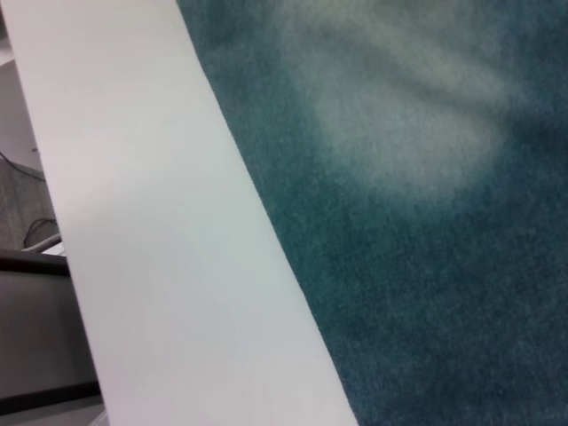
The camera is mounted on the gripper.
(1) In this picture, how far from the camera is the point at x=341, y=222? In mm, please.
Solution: The estimated depth of the point at x=341, y=222 from the camera is 227 millimeters.
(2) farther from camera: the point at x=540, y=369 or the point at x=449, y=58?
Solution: Of the point at x=540, y=369 and the point at x=449, y=58, the camera is farther from the point at x=449, y=58.
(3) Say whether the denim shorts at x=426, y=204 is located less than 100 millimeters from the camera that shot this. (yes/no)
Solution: No
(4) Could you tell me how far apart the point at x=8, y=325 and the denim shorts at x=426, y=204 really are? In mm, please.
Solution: Going straight from the point at x=8, y=325 to the denim shorts at x=426, y=204 covers 486 millimeters.
